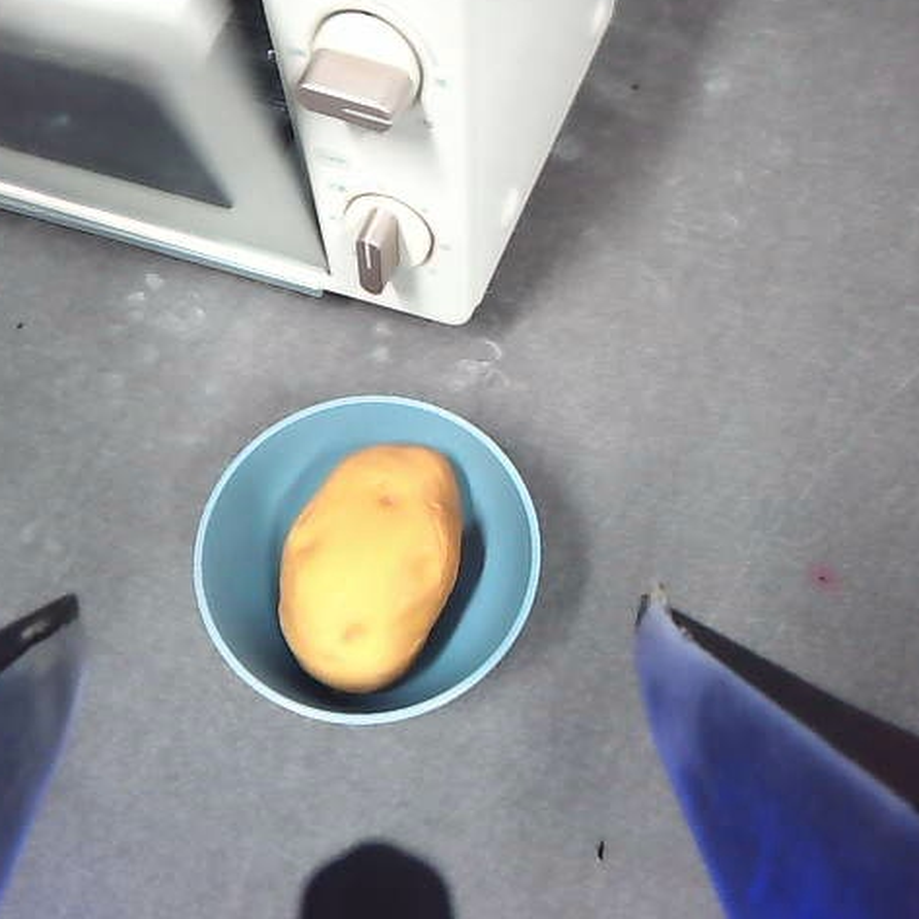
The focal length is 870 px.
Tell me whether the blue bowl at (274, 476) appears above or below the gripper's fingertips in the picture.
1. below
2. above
2.
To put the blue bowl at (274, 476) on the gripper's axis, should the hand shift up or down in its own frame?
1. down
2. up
1.
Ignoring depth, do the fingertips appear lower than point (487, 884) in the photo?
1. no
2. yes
1.
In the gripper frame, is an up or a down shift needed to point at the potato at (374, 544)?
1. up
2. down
2.
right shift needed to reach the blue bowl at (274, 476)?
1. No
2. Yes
1.
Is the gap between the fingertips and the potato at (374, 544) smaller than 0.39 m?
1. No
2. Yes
2.
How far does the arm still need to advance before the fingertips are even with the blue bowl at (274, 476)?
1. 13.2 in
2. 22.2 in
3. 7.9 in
3.
